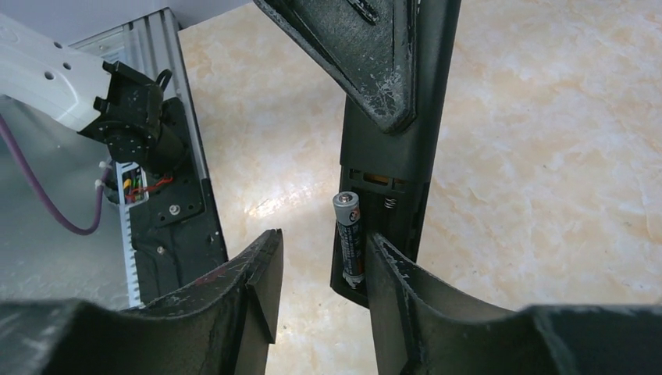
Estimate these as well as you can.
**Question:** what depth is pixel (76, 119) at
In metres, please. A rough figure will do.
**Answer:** Maybe 0.32m.

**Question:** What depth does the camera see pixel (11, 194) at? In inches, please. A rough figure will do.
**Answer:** Close to 20in.

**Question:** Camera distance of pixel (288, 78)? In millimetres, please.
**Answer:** About 505mm from the camera.

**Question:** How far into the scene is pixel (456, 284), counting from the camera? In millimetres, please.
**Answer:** Maybe 368mm.

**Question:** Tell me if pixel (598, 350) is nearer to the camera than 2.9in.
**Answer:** yes

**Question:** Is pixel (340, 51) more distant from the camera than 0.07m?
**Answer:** yes

